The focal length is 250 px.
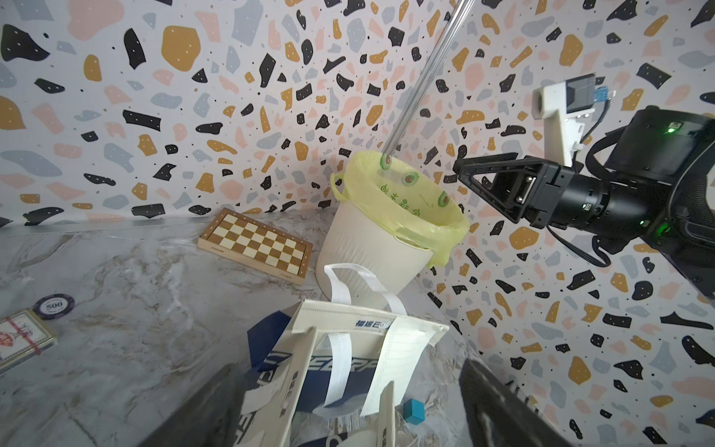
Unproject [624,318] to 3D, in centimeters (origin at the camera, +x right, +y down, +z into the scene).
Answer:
(58.3, 17.1, 53.8)

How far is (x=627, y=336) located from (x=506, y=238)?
295 millimetres

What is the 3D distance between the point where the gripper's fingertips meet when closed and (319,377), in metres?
0.230

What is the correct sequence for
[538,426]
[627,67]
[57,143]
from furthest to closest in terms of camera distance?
[627,67]
[57,143]
[538,426]

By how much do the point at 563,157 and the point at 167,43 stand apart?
57.4cm

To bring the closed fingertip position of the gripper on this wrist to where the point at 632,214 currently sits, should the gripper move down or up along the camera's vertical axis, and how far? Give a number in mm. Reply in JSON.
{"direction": "up", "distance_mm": 70}

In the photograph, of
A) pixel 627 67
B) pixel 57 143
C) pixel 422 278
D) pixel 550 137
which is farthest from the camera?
pixel 422 278

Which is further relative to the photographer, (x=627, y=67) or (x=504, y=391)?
(x=627, y=67)

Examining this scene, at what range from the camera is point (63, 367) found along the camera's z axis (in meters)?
0.328

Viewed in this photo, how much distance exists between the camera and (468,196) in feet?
2.416

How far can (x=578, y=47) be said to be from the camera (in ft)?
1.808

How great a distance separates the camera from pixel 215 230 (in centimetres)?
55.2

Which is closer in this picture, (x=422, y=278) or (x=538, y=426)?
(x=538, y=426)

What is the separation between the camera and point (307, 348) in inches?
9.09

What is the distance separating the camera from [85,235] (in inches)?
17.96

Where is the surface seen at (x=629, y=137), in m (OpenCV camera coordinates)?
(0.299, -0.097, 0.272)

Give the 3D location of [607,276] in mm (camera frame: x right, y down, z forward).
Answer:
(559, 90, 549)

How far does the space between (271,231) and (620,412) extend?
0.882 metres

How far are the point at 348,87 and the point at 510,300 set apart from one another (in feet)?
2.243

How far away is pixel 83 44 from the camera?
13.49 inches

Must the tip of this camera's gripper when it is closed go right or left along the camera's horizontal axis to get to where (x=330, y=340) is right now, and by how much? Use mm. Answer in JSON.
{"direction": "left", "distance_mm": 23}

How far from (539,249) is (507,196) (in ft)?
1.440

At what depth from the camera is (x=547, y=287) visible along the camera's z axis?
2.047 ft

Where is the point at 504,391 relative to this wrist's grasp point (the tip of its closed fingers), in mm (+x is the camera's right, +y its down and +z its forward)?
(46, -6, -19)

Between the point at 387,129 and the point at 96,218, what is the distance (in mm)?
769

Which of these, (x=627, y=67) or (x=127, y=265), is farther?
(x=627, y=67)

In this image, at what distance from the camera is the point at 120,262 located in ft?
1.479
